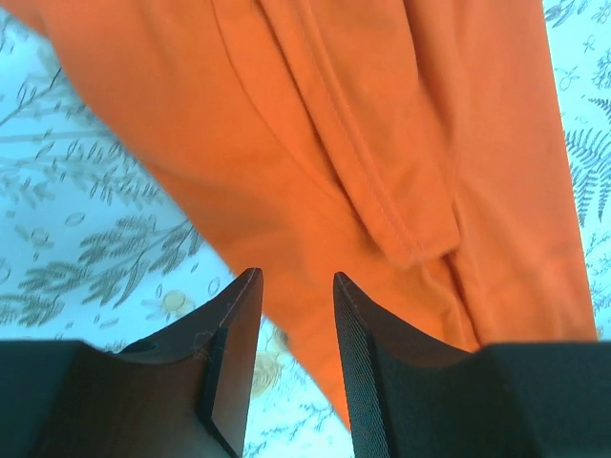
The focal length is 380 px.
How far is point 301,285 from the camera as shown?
0.658 ft

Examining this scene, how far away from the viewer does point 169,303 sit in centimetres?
19.4

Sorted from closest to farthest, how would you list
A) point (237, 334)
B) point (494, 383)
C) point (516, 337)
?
point (494, 383), point (237, 334), point (516, 337)

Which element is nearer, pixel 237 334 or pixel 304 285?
pixel 237 334

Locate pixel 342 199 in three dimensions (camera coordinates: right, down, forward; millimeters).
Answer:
(22, -16, 189)

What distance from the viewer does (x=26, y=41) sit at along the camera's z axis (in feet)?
0.455

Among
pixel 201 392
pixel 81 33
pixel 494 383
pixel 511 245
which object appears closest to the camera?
pixel 494 383

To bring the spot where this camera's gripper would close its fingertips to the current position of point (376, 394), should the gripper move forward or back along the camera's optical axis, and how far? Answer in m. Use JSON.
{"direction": "back", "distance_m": 0.082}

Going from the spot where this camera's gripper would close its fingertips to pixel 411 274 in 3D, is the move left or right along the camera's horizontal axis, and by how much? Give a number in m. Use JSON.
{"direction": "right", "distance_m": 0.068}

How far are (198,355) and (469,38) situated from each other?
195 mm

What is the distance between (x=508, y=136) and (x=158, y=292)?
20.6 cm

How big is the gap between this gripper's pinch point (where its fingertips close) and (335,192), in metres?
0.057

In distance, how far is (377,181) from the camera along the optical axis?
18.2 cm

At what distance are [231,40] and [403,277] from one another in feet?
0.496

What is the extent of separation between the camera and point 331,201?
189 millimetres

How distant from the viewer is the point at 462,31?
182 mm

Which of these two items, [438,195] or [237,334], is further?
[438,195]

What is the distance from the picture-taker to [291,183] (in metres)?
0.178

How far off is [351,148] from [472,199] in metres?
0.087

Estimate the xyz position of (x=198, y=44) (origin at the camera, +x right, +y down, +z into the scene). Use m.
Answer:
(-0.039, -0.074, 0.146)

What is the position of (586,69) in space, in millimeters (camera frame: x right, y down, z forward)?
(179, -101, 230)

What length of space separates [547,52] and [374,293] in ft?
0.533

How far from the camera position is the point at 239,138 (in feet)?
0.532

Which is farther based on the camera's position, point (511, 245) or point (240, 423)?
point (511, 245)

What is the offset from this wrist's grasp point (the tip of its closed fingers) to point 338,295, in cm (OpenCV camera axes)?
(1.5, 0.4, -2.1)

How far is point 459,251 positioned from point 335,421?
14.9 cm

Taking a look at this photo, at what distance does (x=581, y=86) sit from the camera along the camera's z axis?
234 mm
